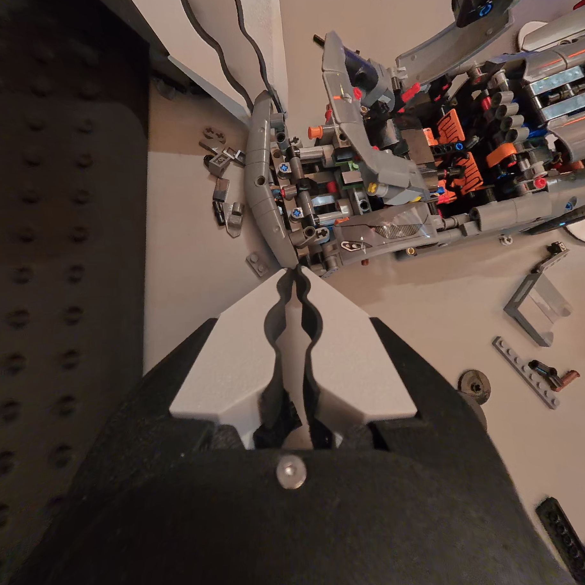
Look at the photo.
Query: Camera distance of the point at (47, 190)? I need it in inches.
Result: ~5.5 inches.
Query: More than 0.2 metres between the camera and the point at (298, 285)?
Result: No.
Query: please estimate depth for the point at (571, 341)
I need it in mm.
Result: ~201 millimetres.
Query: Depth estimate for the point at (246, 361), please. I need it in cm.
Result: ~7.7 centimetres.
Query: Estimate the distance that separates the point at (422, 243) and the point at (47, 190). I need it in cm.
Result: ~20.5 centimetres.
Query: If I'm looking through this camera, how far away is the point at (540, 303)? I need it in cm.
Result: ~19.3 centimetres.
